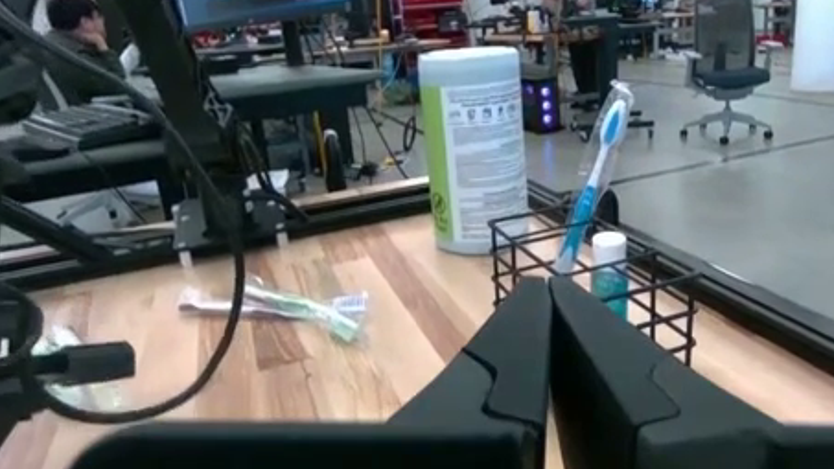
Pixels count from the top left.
If this image were spun half a turn, would the gripper appear right of the toothbrush at (613, 120)?
Answer: yes
If a horizontal line sweeps up the photo from its bottom edge, which would it touch first, the white cap at (610, 243) or the toothbrush at (613, 120)?
Answer: the white cap
If a loop walks image rows from top to bottom, which of the toothbrush at (613, 120) or the white cap at (610, 243) does it hit first?
Answer: the toothbrush
